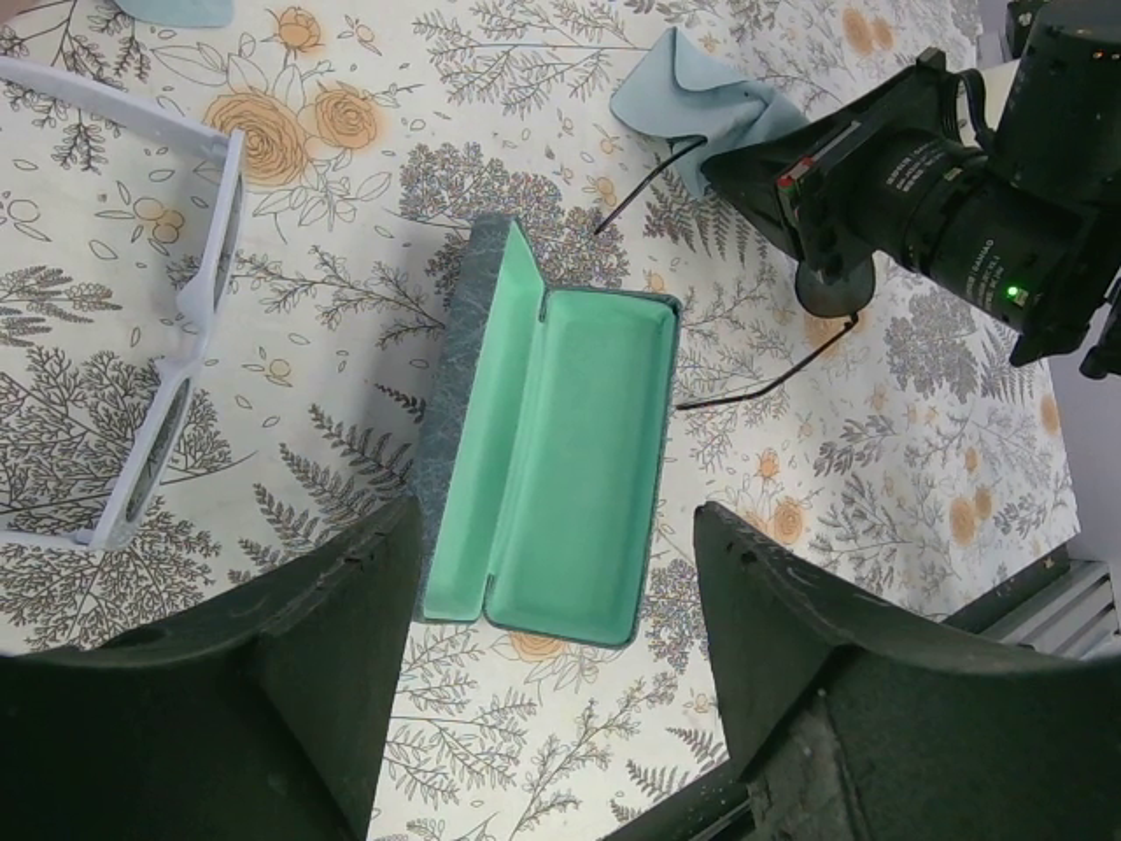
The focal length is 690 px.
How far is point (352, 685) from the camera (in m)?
0.103
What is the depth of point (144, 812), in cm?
5.7
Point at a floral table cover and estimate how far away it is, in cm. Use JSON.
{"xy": [904, 463], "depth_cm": 51.4}
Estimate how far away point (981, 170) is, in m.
0.292
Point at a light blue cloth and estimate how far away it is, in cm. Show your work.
Position in the image: (678, 95)
Edges: (649, 54), (739, 146)
Apparent size = sqrt((739 - 649)**2 + (146 - 54)**2) = 129 px
Real size ~ 7.9 cm
Distance = focal length * real size / apparent size = 690 * 7.9 / 129 = 42.3 cm
